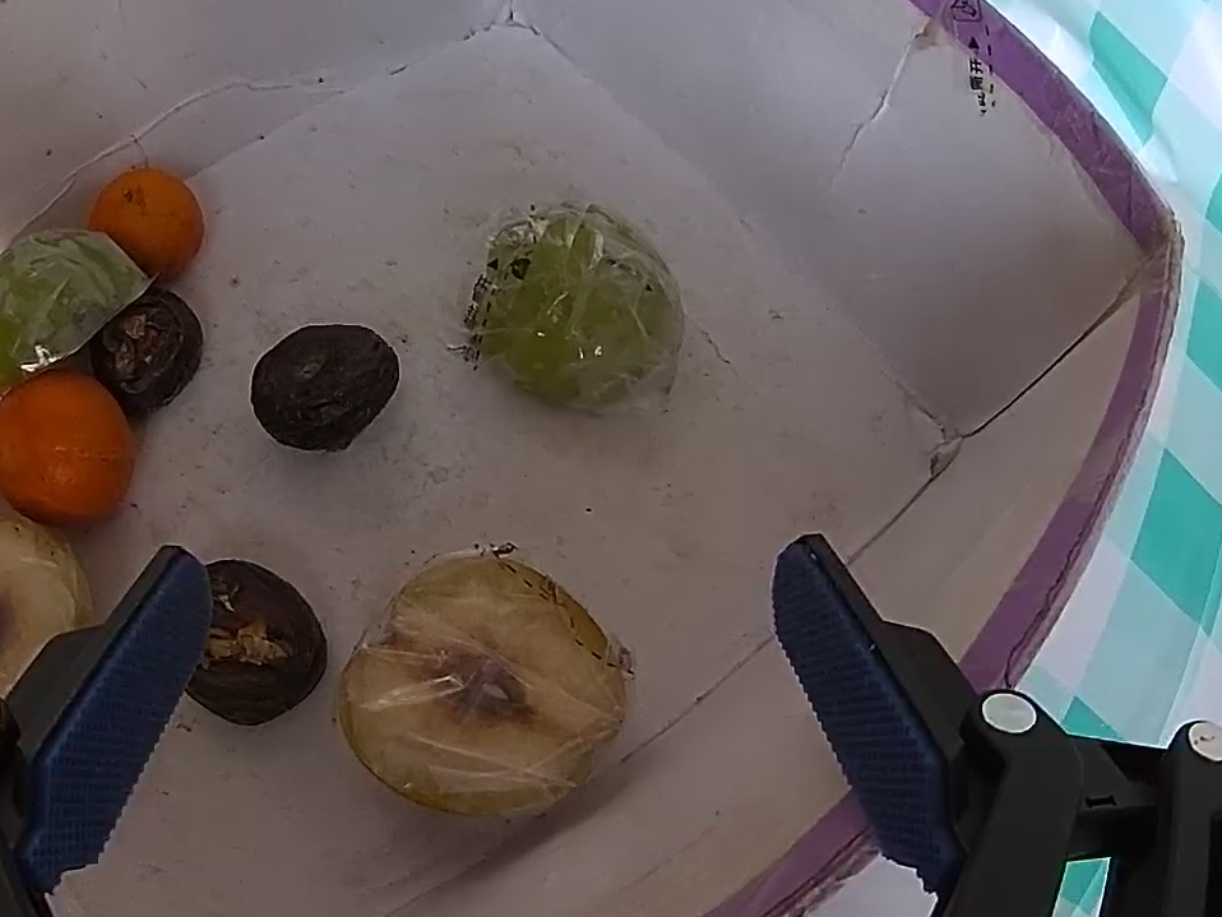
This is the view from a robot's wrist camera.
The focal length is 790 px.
**For the slippery plastic-wrapped green fruit seen at [572, 302], is its width over 10 centimetres?**
Nope.

**For my lab report, what is the width of the wrinkled dark fruit seen at [324, 383]? Measure in cm. Just the number.**
4.0

**What's the camera depth reading for the dark round fruit seen at [147, 348]? Measure in cm. Just the number.**
21.5

